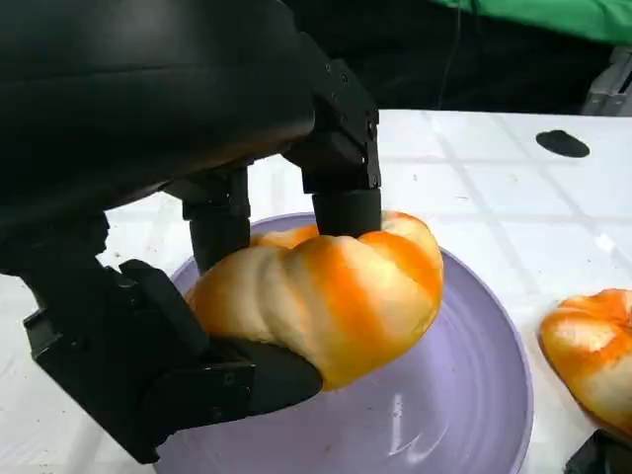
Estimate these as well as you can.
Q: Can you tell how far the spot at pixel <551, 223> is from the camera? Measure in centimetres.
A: About 31.8 cm.
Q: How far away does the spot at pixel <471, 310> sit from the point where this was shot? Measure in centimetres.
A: 22.9 cm from the camera.
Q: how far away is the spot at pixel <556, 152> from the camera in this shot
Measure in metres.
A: Approximately 0.408 m.
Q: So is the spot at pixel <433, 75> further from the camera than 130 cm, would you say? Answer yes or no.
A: no
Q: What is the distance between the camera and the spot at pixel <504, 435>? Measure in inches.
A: 6.9 in, roughly.
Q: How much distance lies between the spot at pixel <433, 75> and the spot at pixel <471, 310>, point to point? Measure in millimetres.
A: Roughly 534 mm in a straight line.
